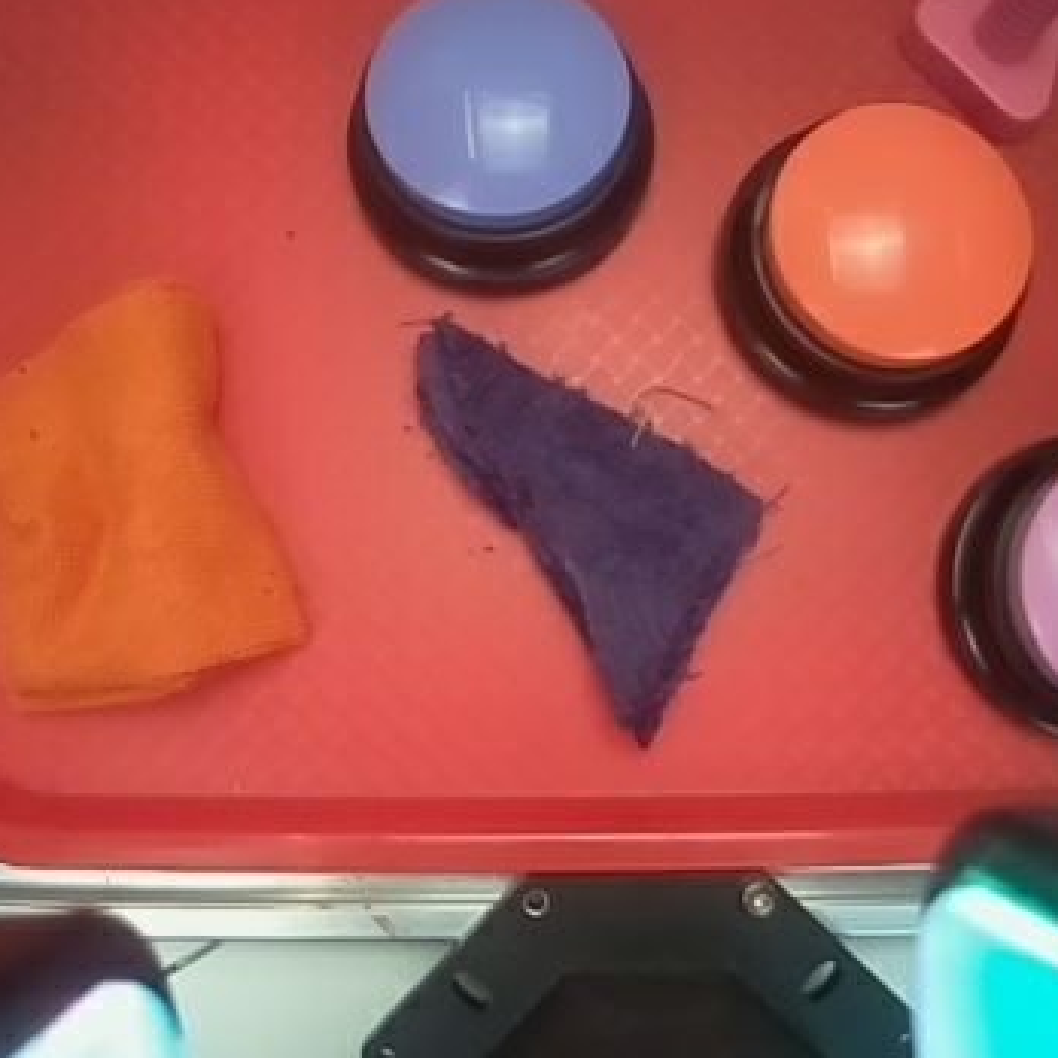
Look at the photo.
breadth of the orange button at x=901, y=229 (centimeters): 7.2
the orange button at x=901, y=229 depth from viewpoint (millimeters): 258
